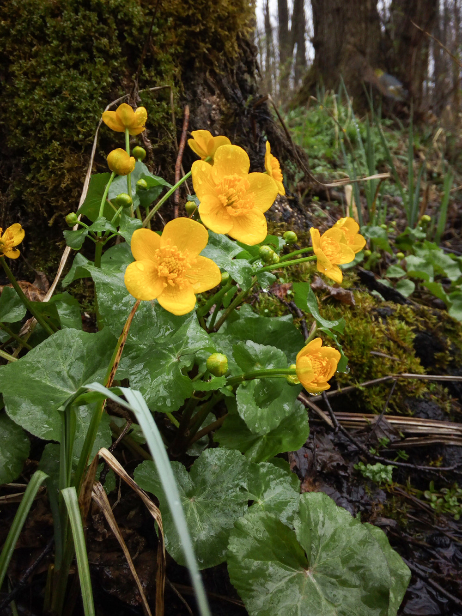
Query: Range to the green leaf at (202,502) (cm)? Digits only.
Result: 16.9
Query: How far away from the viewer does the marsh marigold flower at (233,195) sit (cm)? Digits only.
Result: 17.1
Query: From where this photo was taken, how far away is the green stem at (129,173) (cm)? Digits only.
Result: 18.6
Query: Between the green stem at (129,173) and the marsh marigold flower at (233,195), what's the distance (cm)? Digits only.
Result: 4.8
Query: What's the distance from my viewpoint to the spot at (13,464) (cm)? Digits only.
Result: 16.5
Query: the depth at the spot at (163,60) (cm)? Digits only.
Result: 27.3
